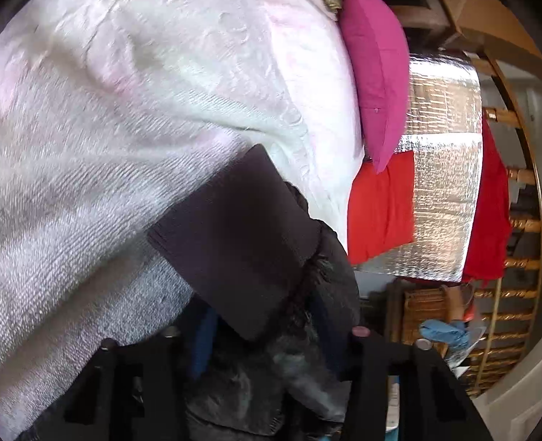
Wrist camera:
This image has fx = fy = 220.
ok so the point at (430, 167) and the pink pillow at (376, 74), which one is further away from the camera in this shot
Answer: My answer is the point at (430, 167).
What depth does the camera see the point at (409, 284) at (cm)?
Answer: About 102.2 cm.
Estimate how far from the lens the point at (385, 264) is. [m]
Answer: Its depth is about 1.046 m.
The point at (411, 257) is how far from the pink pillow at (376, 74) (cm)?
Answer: Somewhere around 94.8 cm.
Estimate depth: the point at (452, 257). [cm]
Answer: It's roughly 82.8 cm from the lens.
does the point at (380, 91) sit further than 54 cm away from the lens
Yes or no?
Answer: no
